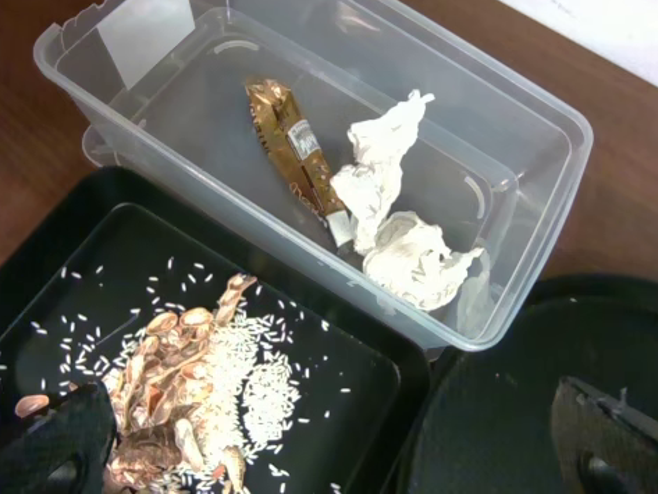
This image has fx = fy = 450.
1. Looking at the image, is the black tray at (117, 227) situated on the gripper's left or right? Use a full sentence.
To center on the black tray at (117, 227), the arm must translate left.
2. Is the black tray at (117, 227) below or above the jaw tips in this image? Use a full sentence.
In the image, the black tray at (117, 227) is above the jaw tips.
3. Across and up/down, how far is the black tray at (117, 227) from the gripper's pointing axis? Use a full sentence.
In the gripper's frame, pointing the fingers straight at the black tray at (117, 227) calls for a shift of 16.1 cm left and 6.3 cm down.
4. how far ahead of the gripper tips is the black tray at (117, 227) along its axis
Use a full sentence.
Along the gripper's pointing direction, the black tray at (117, 227) lies ahead of the fingertips by 23.3 cm.
